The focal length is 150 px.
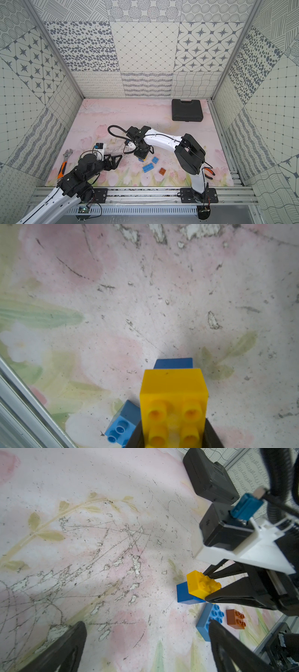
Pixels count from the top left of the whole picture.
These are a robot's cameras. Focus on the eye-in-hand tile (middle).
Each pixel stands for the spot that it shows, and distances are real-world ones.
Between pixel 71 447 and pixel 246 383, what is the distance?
21.9cm

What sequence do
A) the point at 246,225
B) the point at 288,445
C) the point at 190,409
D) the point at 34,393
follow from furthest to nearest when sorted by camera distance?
the point at 34,393
the point at 288,445
the point at 246,225
the point at 190,409

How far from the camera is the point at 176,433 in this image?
0.246 ft

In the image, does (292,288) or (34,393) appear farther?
(34,393)

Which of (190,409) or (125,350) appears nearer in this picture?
(190,409)

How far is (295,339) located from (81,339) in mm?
177

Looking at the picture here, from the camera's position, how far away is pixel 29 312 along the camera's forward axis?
0.495ft

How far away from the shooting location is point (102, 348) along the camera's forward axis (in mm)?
145

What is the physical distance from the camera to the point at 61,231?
4.79 inches

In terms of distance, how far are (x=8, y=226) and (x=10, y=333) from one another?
85 millimetres

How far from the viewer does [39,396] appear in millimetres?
184

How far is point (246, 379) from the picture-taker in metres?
0.120

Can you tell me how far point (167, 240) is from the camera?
105mm

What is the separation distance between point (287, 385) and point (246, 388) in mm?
33

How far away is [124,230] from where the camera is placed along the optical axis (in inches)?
4.34

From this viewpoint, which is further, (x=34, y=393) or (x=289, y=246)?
(x=34, y=393)

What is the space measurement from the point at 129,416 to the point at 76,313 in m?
0.098

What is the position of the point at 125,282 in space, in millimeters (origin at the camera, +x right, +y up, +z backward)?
(-17, 38, -121)

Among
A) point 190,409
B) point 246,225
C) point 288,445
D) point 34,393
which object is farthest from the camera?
point 34,393

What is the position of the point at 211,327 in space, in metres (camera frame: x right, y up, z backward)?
(0.050, 0.006, -0.115)

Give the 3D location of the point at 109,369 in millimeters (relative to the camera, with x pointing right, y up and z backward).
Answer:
(-37, -30, -151)

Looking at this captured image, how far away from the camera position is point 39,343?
160mm

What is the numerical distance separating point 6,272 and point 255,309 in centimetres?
19.7
